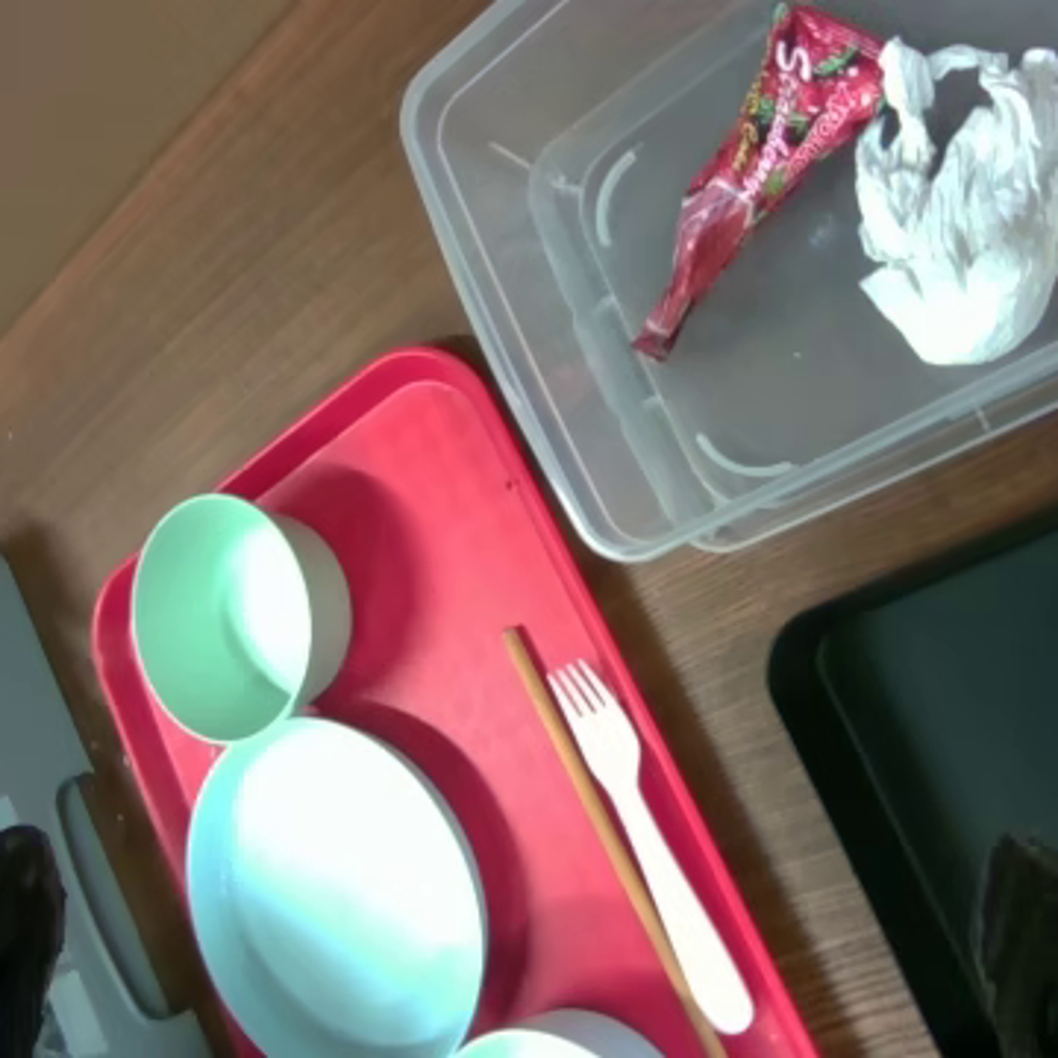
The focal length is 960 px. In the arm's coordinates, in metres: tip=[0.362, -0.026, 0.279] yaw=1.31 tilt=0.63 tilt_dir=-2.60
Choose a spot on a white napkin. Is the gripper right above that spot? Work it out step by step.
White napkin: at (974, 233)
Spot straight below the gripper: (889, 619)
Error right in the picture ≈ 0.030 m
Error up in the picture ≈ 0.126 m
Picture right, in the arm's axes = (cos(yaw), sin(yaw)) = (cos(1.31), sin(1.31)) = (0.258, 0.966)
Picture up, in the arm's axes = (-sin(yaw), cos(yaw)) = (-0.966, 0.258)
Move = error right × picture right + error up × picture up = 0.030 × (0.258, 0.966) + 0.126 × (-0.966, 0.258) = (-0.114, 0.061) m
Goal = tip + move = (0.362, -0.026) + (-0.114, 0.061) = (0.248, 0.035) m
Distance to move = √((-0.114)² + 0.061²) = 0.129 m
Lined up (within 0.02 m)? 0.129 ≥ 0.02, so no
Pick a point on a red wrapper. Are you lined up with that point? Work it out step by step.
Red wrapper: at (809, 104)
Spot straight below the gripper: (889, 619)
Error right in the picture ≈ -0.025 m
Error up in the picture ≈ 0.186 m
Picture right, in the arm's axes = (cos(yaw), sin(yaw)) = (cos(1.31), sin(1.31)) = (0.258, 0.966)
Picture up, in the arm's axes = (-sin(yaw), cos(yaw)) = (-0.966, 0.258)
Move = error right × picture right + error up × picture up = -0.025 × (0.258, 0.966) + 0.186 × (-0.966, 0.258) = (-0.186, 0.024) m
Goal = tip + move = (0.362, -0.026) + (-0.186, 0.024) = (0.176, -0.002) m
Distance to move = √((-0.186)² + 0.024²) = 0.188 m
Lined up (within 0.02 m)? 0.188 ≥ 0.02, so no
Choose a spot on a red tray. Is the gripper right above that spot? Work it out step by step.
Red tray: at (392, 471)
Spot straight below the gripper: (889, 619)
Error right in the picture ≈ -0.225 m
Error up in the picture ≈ 0.059 m
Picture right, in the arm's axes = (cos(yaw), sin(yaw)) = (cos(1.31), sin(1.31)) = (0.258, 0.966)
Picture up, in the arm's axes = (-sin(yaw), cos(yaw)) = (-0.966, 0.258)
Move = error right × picture right + error up × picture up = -0.225 × (0.258, 0.966) + 0.059 × (-0.966, 0.258) = (-0.115, -0.202) m
Goal = tip + move = (0.362, -0.026) + (-0.115, -0.202) = (0.247, -0.228) m
Distance to move = √((-0.115)² + (-0.202)²) = 0.232 m
Lined up (within 0.02 m)? 0.232 ≥ 0.02, so no
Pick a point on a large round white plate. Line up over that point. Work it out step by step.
Large round white plate: at (333, 880)
Spot straight below the gripper: (889, 619)
Error right in the picture ≈ -0.262 m
Error up in the picture ≈ -0.146 m
Picture right, in the arm's axes = (cos(yaw), sin(yaw)) = (cos(1.31), sin(1.31)) = (0.258, 0.966)
Picture up, in the arm's axes = (-sin(yaw), cos(yaw)) = (-0.966, 0.258)
Move = error right × picture right + error up × picture up = -0.262 × (0.258, 0.966) + (-0.146) × (-0.966, 0.258) = (0.073, -0.291) m
Goal = tip + move = (0.362, -0.026) + (0.073, -0.291) = (0.435, -0.317) m
Distance to move = √(0.073² + (-0.291)²) = 0.300 m
Lined up before the move (within 0.02 m)? 0.300 ≥ 0.02, so no
